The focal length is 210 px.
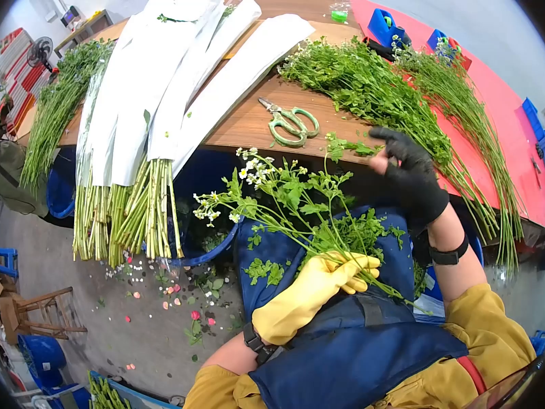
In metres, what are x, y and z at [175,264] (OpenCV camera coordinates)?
(-0.300, 0.187, 0.584)

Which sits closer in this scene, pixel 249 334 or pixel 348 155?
pixel 249 334

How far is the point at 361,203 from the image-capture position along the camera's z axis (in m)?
0.536

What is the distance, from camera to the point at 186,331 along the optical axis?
37.05 inches

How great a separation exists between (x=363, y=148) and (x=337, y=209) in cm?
19.8

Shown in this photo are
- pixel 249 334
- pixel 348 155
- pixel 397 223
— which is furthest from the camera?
pixel 397 223

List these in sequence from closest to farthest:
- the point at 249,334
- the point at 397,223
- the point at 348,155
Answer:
the point at 249,334 → the point at 348,155 → the point at 397,223

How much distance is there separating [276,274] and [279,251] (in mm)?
65

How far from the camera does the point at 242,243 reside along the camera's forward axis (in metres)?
0.539

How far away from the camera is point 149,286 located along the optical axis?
103.1 cm

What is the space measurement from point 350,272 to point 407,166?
0.571 ft

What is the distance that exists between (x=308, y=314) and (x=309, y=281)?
0.182ft

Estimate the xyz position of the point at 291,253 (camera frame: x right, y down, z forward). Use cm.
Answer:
(4.6, 12.0, 50.1)

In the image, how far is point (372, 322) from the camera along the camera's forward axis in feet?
0.817

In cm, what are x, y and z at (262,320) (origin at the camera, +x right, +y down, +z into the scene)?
(-1.4, 17.7, 28.4)

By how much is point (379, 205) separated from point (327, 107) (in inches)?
11.63

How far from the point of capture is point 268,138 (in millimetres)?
407

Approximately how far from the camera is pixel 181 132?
382mm

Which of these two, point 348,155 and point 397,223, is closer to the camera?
point 348,155

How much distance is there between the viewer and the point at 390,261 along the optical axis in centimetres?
43.5

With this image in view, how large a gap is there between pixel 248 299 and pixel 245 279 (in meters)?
0.051

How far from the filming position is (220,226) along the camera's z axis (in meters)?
1.042
